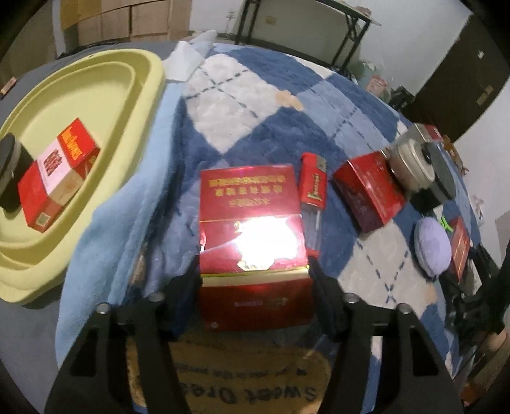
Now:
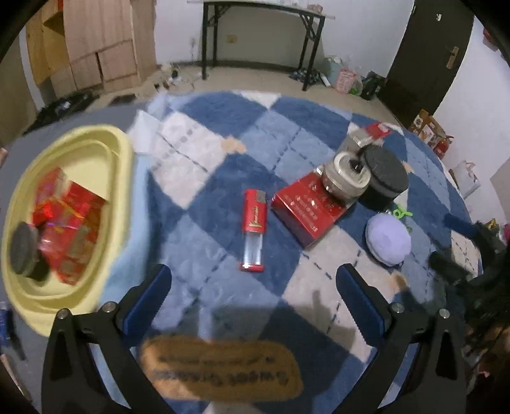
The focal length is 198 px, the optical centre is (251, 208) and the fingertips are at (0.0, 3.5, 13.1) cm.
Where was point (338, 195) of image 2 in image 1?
[406, 182]
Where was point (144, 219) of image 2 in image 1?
[164, 152]
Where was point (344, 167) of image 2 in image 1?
[418, 153]
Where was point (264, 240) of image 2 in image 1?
[322, 218]
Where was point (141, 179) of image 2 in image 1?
[169, 104]
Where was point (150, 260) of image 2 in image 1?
[160, 213]
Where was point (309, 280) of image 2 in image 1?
[360, 275]
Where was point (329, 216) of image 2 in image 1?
[395, 203]
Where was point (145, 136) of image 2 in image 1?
[182, 66]
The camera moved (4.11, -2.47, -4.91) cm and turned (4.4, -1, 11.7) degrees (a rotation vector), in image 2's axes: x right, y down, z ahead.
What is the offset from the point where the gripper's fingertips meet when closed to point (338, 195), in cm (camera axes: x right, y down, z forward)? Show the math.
Match in image 1: (406, 182)
Lens distortion: too large to triangulate
Depth ≈ 17.5 cm
Right of the camera ≈ 8.3 cm
Down from the camera ≈ -1.3 cm
From the fingertips = (right, down, depth) - fingertips = (8.3, -1.3, 17.5) - (0.0, 3.5, 13.1) = (8.3, -4.8, 4.4) cm
Would the fingertips close on that exact spot? no
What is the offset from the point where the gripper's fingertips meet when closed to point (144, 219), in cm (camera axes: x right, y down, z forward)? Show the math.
Match in image 1: (164, 152)
Lens distortion: too large to triangulate
Depth ≈ 16.1 cm
Right of the camera ≈ -9.7 cm
Down from the camera ≈ 0.9 cm
From the fingertips = (right, down, depth) - fingertips = (-9.7, 0.9, 16.1) - (0.0, 3.5, 13.1) = (-9.7, -2.6, 3.0) cm
Would the fingertips close on that exact spot? no
